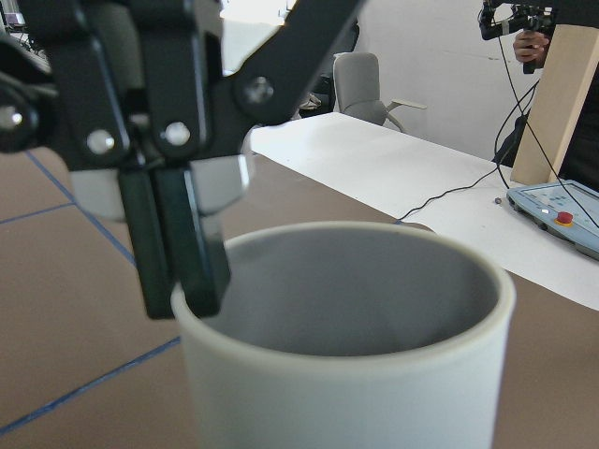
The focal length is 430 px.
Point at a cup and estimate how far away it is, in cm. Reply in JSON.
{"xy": [357, 336], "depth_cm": 15.5}
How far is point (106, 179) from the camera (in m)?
0.103
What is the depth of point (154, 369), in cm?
45.4
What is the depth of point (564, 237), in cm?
89.1
